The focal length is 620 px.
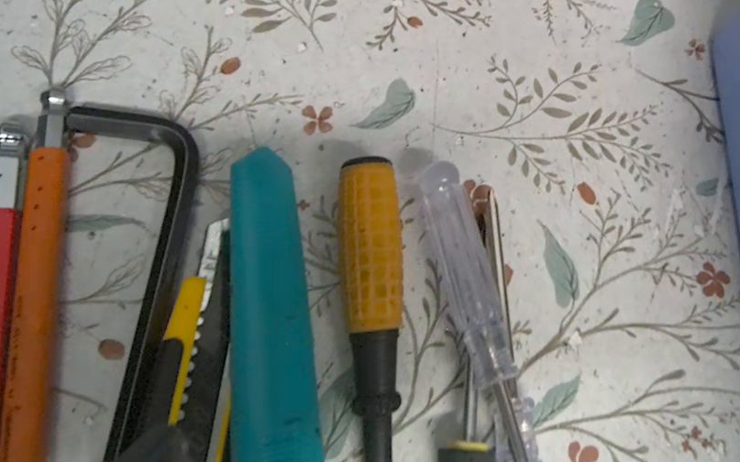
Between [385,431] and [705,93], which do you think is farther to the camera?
[705,93]

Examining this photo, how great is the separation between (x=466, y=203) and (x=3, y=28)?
17.9 cm

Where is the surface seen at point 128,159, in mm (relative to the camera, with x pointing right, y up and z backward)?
(-83, 26, -242)

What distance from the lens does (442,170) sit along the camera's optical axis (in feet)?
0.75

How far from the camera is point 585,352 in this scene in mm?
237

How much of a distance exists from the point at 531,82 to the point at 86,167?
0.17 meters

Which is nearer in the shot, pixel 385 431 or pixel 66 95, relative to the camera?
pixel 385 431

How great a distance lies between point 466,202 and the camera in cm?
22.7

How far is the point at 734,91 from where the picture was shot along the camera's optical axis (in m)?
0.24

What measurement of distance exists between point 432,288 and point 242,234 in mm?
70

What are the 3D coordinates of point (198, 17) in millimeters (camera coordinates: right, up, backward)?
(-66, 80, -253)

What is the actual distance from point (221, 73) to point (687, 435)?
0.722 feet

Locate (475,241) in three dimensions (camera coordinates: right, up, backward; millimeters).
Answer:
(40, -3, -226)

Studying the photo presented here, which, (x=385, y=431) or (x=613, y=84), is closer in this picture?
(x=385, y=431)

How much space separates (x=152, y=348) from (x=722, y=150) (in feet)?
0.78

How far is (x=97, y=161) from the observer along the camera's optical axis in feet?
0.79

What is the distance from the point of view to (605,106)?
0.26 metres

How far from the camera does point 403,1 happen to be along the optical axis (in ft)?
0.85

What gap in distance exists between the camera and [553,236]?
24.5 centimetres

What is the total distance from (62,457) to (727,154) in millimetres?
262

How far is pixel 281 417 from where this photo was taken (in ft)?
0.68
